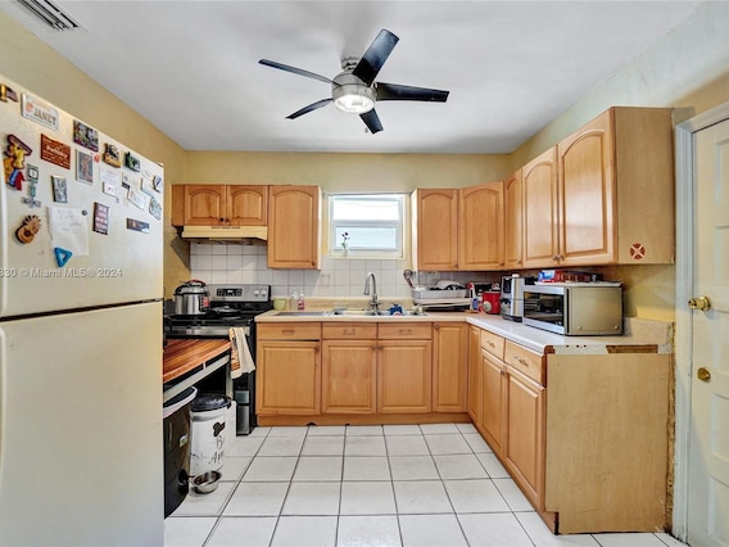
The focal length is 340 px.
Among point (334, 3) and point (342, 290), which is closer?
point (334, 3)

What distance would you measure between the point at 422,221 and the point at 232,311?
1.97 metres

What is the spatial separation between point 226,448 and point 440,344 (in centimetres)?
176

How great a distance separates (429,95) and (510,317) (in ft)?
5.61

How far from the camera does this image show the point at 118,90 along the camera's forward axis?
2359mm

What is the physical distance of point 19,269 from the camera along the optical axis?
0.82m

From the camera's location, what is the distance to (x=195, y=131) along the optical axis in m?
2.99

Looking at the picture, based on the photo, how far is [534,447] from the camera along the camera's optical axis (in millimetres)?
1754

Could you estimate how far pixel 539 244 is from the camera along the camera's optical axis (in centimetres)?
237

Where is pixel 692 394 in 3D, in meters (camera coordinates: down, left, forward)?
(0.57, -1.53, 1.59)

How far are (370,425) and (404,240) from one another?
70.4 inches

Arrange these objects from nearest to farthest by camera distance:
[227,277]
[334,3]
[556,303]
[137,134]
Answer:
[334,3] → [556,303] → [137,134] → [227,277]

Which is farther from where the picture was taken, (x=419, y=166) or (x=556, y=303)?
(x=419, y=166)

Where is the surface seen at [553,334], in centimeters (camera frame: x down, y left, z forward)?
(36, -110, 199)

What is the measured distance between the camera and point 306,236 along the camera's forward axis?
321 centimetres

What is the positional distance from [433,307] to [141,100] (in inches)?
111

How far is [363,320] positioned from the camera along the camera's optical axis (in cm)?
284

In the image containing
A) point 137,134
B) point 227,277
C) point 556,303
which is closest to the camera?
point 556,303

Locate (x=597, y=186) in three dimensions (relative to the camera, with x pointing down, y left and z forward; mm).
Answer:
(-455, -1229, 1800)

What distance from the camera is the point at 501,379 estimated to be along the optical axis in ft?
7.15

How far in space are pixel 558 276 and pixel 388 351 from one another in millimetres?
1382

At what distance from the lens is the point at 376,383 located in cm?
282

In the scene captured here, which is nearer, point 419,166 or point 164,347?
point 164,347
